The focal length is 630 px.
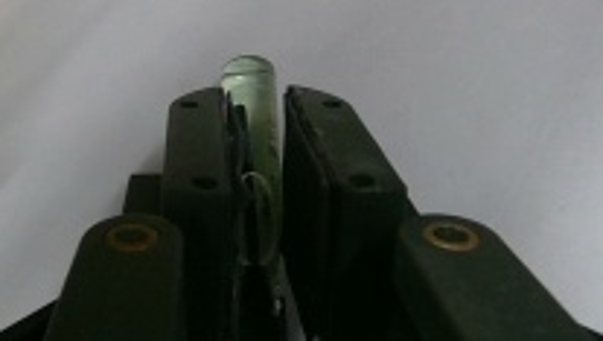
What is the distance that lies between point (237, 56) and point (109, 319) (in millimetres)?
69

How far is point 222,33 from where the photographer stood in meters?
0.126

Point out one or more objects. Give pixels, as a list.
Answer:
- small clear glass tube (254,106)

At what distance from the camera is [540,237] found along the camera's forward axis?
0.112 metres

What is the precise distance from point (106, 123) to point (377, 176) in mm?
61

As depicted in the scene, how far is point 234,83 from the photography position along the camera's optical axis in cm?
10.6

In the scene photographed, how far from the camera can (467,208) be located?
11.3 centimetres

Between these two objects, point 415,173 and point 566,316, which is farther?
point 415,173

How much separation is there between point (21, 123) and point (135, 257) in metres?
0.065

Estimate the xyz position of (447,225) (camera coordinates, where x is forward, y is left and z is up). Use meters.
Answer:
(0.074, -0.016, -0.006)

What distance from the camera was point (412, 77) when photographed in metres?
0.123

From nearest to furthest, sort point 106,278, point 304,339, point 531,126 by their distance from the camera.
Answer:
point 106,278, point 304,339, point 531,126

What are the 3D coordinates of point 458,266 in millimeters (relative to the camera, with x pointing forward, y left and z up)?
(68, -16, -10)

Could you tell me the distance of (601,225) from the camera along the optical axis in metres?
0.113

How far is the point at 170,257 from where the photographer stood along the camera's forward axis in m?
0.065

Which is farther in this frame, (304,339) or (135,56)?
(135,56)

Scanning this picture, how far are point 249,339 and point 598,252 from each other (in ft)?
0.195

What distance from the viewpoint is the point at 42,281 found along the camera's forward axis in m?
0.103
